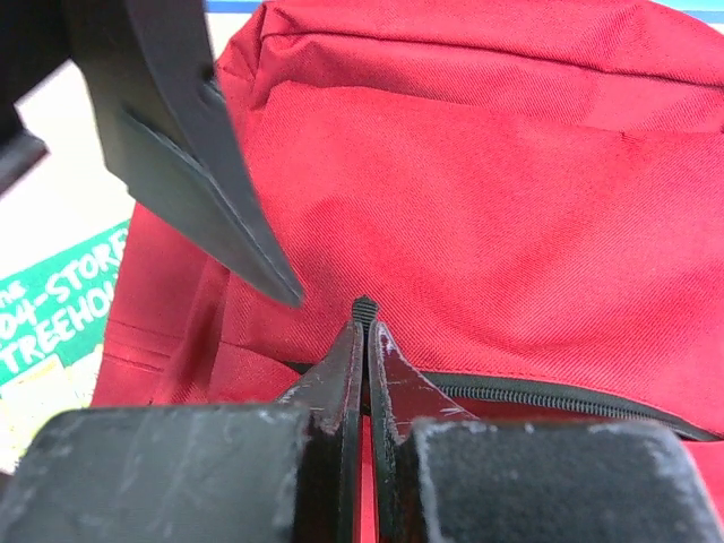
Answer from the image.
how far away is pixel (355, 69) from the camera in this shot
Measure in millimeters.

229 millimetres.

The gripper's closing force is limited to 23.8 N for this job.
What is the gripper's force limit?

The gripper's closing force is limited to 23.8 N.

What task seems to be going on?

Pulling a zipper on a red fabric item

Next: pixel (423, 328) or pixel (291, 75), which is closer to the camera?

Pixel (423, 328).

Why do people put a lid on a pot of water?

A lid traps heat so the water boils faster.

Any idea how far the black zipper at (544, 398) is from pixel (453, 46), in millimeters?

176 millimetres.

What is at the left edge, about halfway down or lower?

It is a green book cover with white hand-drawn lettering.

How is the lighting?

The scene is brightly lit, with the pale background looking washed out.

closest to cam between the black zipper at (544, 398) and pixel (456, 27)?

The black zipper at (544, 398).

